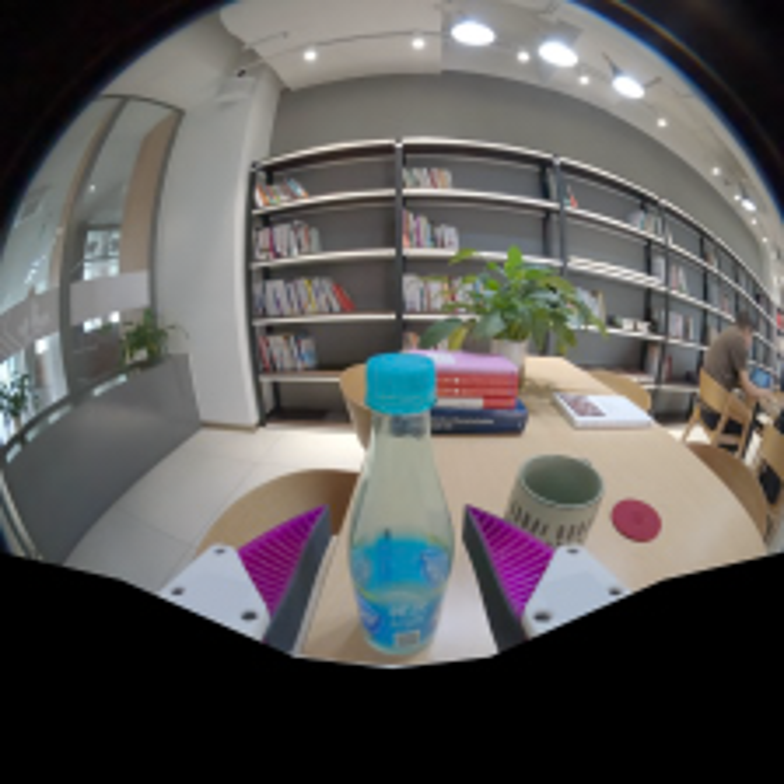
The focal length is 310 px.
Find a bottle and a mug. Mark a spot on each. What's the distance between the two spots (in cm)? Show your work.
Bottle: pixel (400, 537), depth ≈ 13.6 cm
Mug: pixel (544, 509), depth ≈ 23.1 cm
Offset in the image plane ≈ 13.3 cm
Depth offset = 23.1 − 13.6 = 9.5 cm
Straight-line distance = √(offset in the image plane² + depth offset²) = √(13.3² + 9.5²) = 16.3 cm
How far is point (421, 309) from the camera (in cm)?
197.5
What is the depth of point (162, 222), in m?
1.67
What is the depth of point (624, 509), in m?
0.30
